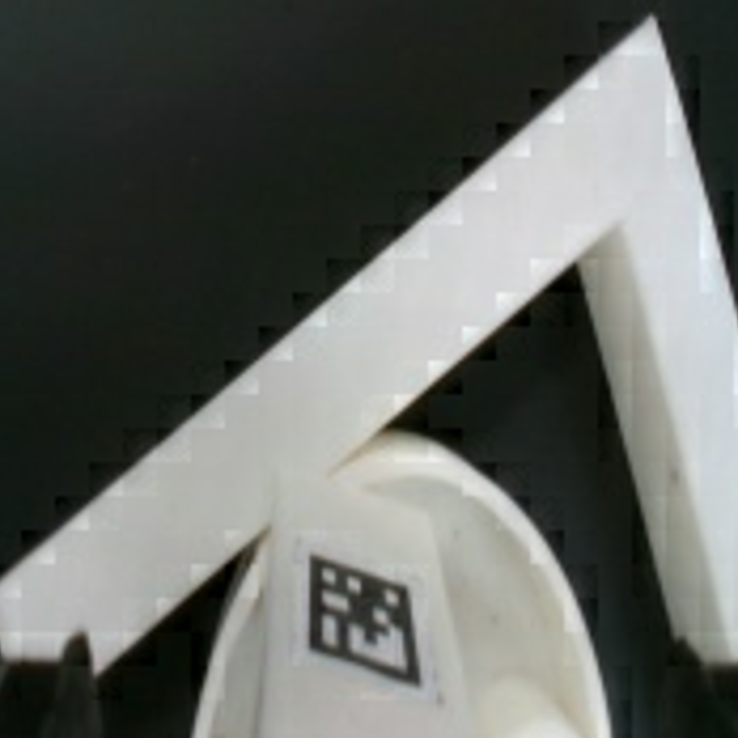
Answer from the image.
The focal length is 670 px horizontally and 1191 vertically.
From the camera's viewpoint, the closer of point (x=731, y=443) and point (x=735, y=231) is point (x=731, y=443).
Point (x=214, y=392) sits 179 mm from the camera.
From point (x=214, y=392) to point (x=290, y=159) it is 41 mm.
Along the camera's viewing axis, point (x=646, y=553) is 194 mm out.
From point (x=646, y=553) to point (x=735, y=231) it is 57 mm.
